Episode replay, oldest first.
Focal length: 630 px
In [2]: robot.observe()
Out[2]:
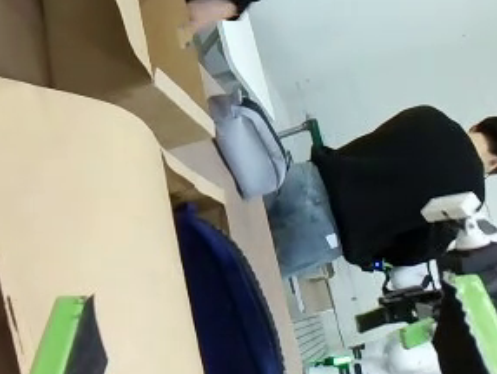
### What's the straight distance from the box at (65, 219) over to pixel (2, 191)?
4.4 cm

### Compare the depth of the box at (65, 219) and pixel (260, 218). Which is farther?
pixel (260, 218)

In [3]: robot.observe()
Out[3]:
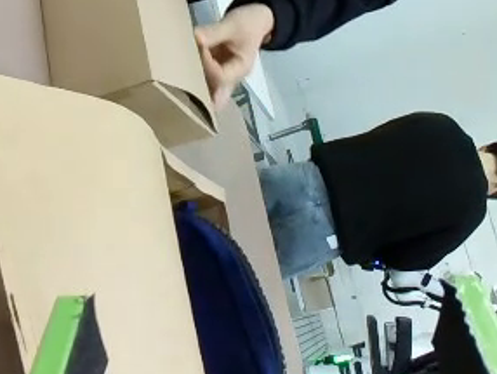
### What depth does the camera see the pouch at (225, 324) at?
52.6 cm

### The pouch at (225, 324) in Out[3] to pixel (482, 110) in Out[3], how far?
379.1 cm

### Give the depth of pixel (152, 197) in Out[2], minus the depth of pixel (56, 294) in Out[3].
13.3 cm

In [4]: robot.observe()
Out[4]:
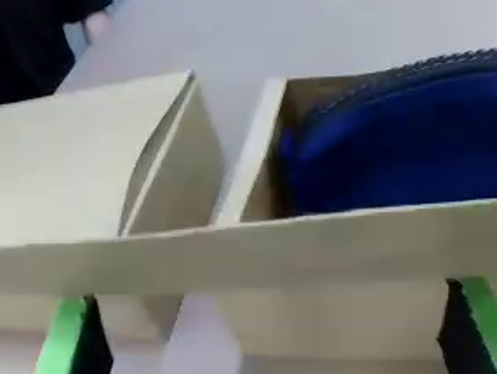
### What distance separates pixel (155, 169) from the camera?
41.4 cm

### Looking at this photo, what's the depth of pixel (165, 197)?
42.4 cm

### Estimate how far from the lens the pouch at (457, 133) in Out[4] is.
36.9 cm

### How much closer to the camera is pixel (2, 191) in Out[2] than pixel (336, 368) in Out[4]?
10.1 cm

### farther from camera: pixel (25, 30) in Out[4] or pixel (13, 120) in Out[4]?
pixel (25, 30) in Out[4]

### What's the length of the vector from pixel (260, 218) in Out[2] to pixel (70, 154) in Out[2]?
90.8 cm

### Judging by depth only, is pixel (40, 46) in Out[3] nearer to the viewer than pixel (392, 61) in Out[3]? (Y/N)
Y

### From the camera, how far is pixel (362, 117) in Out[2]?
396.6 cm

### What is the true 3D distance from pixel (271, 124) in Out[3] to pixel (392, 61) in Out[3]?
188.4 cm

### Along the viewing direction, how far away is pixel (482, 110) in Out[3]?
393.0 cm

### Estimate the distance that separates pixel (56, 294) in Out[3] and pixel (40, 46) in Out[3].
28.0 cm

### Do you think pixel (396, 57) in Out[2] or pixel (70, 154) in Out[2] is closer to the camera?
pixel (70, 154) in Out[2]

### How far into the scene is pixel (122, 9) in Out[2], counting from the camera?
36.5 cm

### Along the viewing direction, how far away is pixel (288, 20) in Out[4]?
68.5 cm

